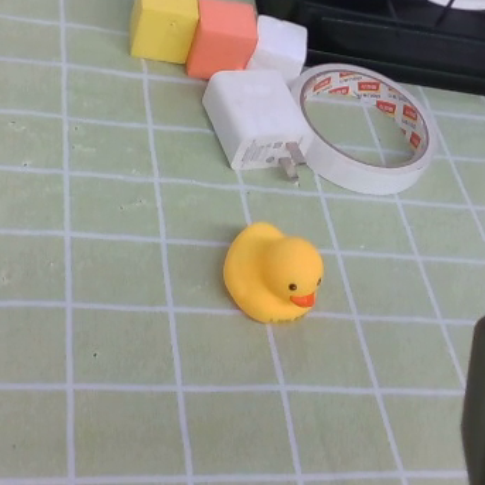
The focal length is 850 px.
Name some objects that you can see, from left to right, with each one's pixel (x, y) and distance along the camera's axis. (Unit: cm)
1. small white cube: [253, 116], 46.9 cm
2. yellow rubber duck: [273, 276], 39.4 cm
3. small white cube: [282, 45], 51.5 cm
4. white tape roll: [382, 92], 54.1 cm

